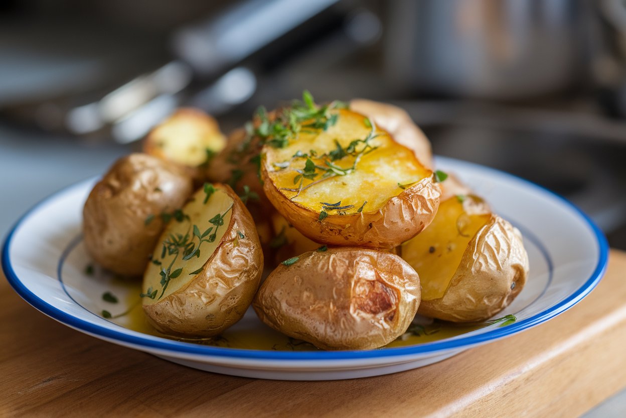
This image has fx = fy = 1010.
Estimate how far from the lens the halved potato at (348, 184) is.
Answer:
The halved potato at (348, 184) sits about 34.4 cm away.
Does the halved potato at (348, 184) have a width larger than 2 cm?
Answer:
Yes
